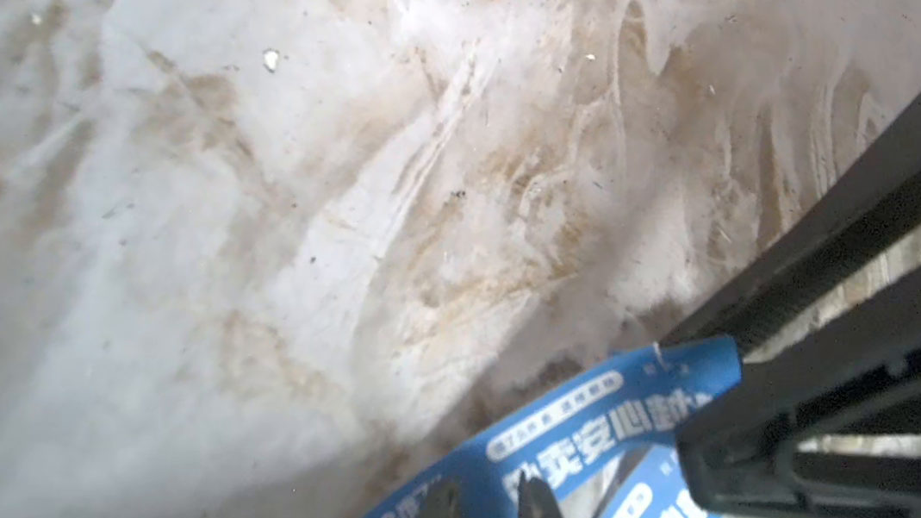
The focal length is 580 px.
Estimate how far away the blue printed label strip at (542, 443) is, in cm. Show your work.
True span ≈ 1.7 cm
Edges: (520, 410), (573, 489)
Span in the image = √((573 - 520)² + (489 - 410)²) = 95 px
Depth = focal length · true span / span in the image = 580 · 1.7 / 95 = 10.4 cm
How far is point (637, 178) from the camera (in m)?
0.139
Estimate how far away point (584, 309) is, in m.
0.121
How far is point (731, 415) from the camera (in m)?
0.083
